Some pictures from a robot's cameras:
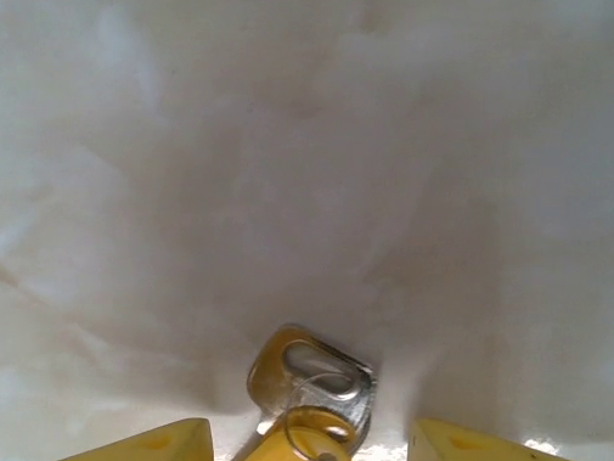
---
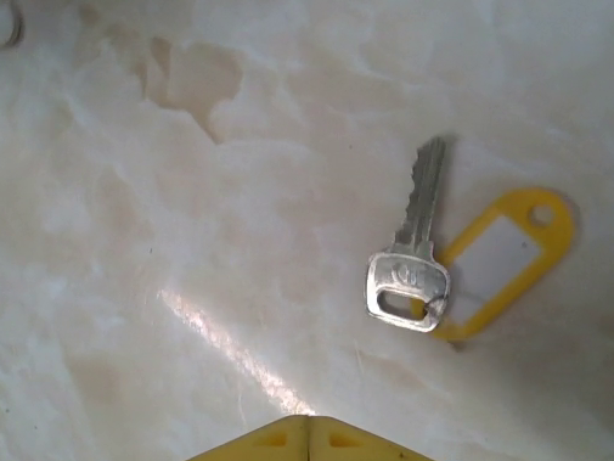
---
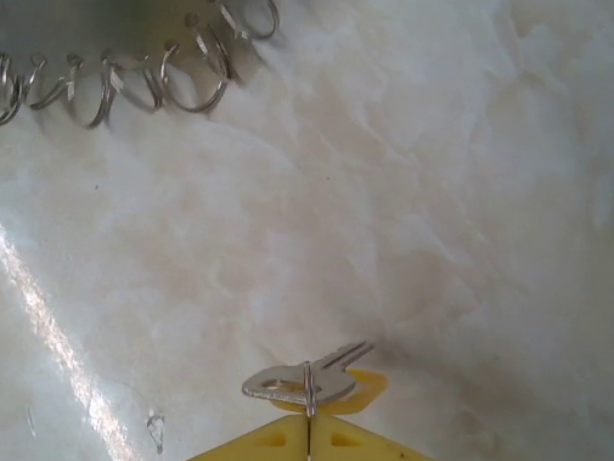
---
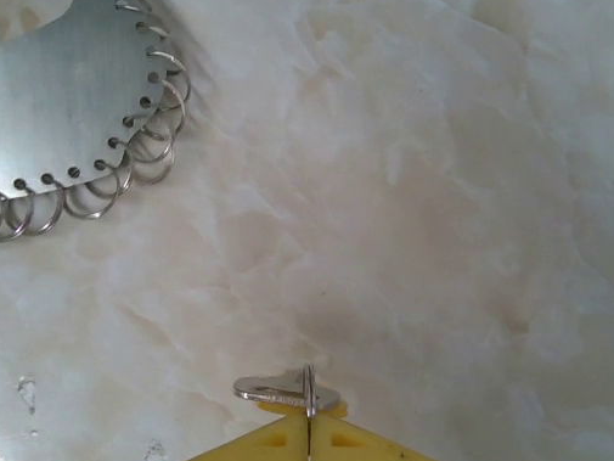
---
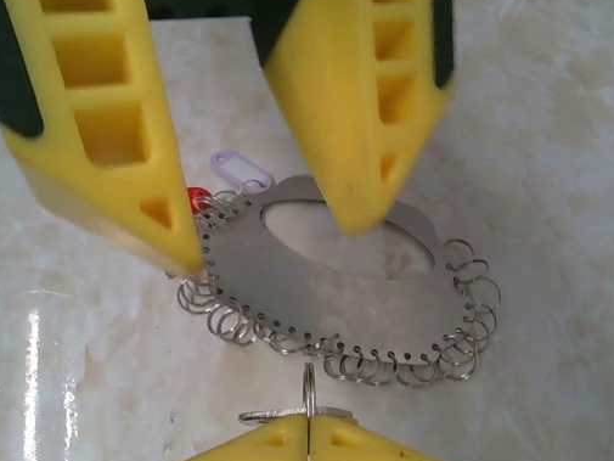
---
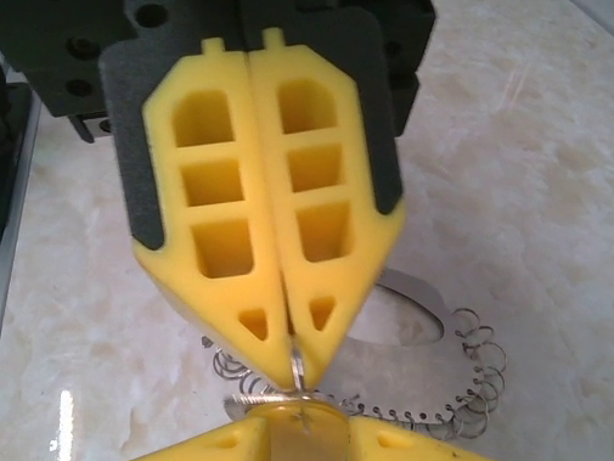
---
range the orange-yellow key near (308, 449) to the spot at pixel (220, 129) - 0.067 m
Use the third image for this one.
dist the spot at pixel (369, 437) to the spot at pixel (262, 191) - 0.101 m
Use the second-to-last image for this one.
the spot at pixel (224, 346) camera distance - 0.267 m
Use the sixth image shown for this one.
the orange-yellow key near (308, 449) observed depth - 0.095 m
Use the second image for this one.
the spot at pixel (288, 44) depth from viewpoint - 0.152 m
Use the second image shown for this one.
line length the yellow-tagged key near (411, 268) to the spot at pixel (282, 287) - 0.041 m
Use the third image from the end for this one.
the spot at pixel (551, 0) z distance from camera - 0.236 m
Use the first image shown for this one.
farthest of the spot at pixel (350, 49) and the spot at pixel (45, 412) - The spot at pixel (45, 412)
